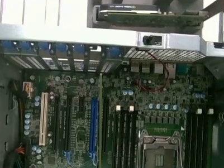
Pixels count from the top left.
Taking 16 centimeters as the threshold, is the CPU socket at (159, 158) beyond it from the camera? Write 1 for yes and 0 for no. 1
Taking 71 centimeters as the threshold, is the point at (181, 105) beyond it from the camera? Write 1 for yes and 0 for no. 0
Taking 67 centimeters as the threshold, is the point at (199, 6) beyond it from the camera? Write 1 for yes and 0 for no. 0
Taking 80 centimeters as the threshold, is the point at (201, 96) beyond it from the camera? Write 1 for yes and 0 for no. 0
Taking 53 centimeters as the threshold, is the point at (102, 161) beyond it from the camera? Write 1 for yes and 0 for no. 0
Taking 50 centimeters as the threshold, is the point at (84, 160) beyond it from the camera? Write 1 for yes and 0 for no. 0
